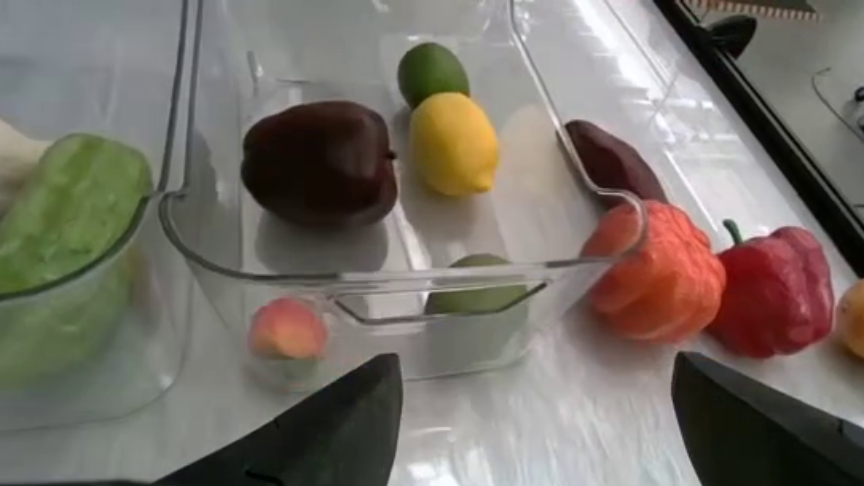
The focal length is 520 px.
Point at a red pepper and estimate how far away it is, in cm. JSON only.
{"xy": [775, 317], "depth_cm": 29.3}
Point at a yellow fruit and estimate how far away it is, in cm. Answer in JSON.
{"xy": [453, 134], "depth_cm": 30.2}
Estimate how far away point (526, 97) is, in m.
0.428
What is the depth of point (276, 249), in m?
0.281
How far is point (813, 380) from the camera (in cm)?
32.9
